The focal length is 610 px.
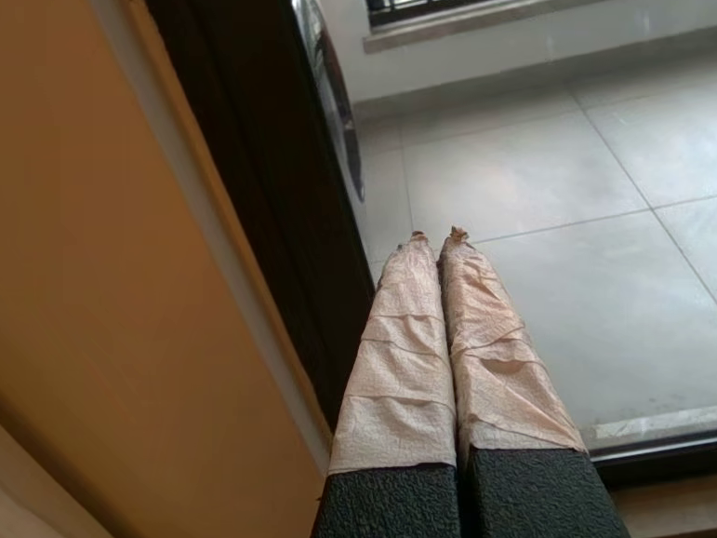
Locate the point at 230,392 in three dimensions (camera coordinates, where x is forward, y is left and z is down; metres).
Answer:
(0.744, 0.156, 0.153)

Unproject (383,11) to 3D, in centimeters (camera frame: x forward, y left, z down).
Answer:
(249.4, -10.8, -104.9)

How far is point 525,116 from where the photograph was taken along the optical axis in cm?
217.8

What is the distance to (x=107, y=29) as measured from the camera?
1.582 feet

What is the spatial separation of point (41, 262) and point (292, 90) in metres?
0.31

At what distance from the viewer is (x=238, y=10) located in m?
0.55

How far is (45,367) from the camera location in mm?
744

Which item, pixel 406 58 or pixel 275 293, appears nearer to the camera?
pixel 275 293

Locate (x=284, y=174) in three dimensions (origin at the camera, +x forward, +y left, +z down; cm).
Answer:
(66.0, 7.9, -10.1)

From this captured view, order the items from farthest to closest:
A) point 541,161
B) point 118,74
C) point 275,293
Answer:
point 541,161 → point 275,293 → point 118,74

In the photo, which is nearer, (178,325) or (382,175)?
(178,325)

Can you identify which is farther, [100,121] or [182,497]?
[182,497]

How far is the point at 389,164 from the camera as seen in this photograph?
2183 mm

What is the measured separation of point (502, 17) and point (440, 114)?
44.7 cm

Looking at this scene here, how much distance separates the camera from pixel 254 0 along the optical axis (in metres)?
0.55

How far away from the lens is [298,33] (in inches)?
21.70

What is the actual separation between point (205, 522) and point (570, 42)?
220.2cm

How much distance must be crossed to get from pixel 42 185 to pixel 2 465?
0.42m

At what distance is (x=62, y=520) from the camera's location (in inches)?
34.22

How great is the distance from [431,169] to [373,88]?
2.111 ft

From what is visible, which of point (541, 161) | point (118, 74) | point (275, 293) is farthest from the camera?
point (541, 161)

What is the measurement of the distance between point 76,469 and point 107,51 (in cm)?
66.9

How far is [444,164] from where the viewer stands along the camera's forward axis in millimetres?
2108
